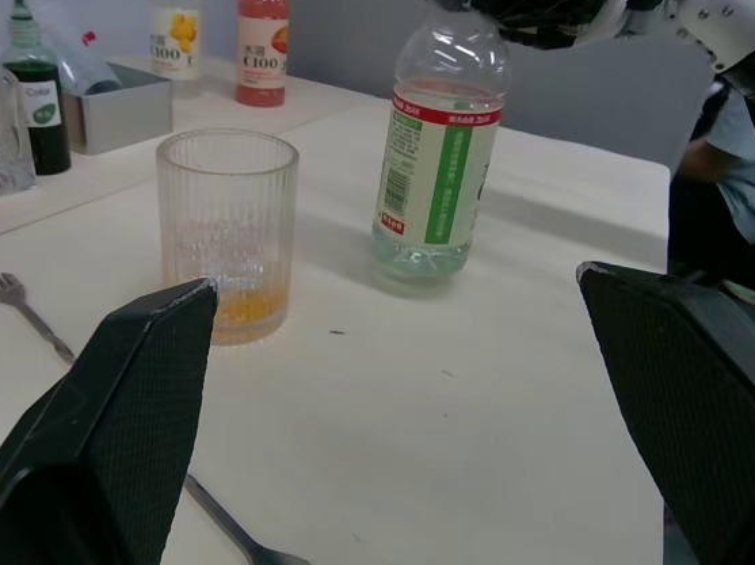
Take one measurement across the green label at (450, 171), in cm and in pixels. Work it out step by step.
True size ≈ 7.1 cm
Edges: (437, 244), (459, 128)
Size in pixels = √((459 − 437)² + (244 − 128)²) = 118 px
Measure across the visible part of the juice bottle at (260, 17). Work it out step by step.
True size ≈ 5.7 cm
Edges: (240, 17), (287, 19)
Size in pixels = √((287 − 240)² + (19 − 17)²) = 47 px
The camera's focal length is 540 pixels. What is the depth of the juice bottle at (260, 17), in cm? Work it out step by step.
Distance = focal length × true size / size in pixels = 540 × 5.7 / 47 = 65.5 cm
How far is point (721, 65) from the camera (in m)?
0.346
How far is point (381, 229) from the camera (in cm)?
33.6
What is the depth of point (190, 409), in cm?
8.3
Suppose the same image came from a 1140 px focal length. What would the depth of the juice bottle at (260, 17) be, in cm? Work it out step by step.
Distance = focal length × true size / size in pixels = 1140 × 5.7 / 47 = 138.3 cm
